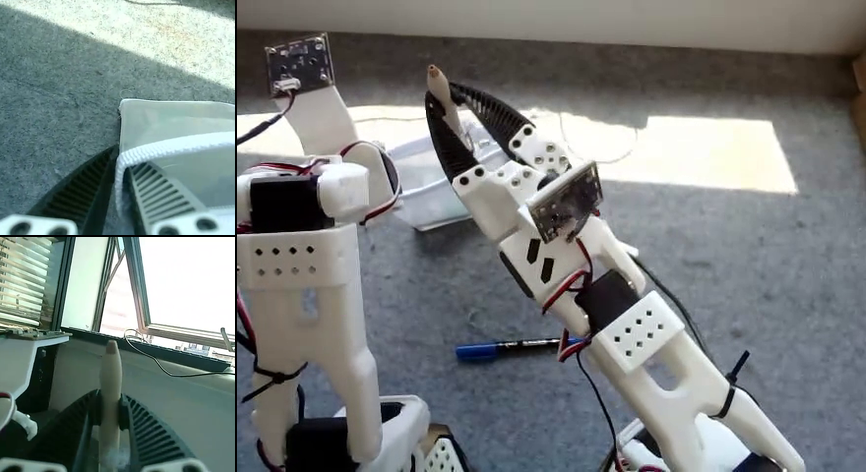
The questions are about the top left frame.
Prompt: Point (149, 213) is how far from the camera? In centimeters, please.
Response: Approximately 8.6 centimeters.

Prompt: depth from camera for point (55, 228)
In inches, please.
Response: Roughly 2.9 inches.

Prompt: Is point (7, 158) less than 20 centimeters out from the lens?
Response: No

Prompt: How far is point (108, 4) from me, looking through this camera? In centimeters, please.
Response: I'd say 31.7 centimeters.

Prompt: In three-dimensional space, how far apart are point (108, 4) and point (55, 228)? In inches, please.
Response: Just about 12.0 inches.

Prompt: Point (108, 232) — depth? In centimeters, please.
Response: Close to 28.2 centimeters.

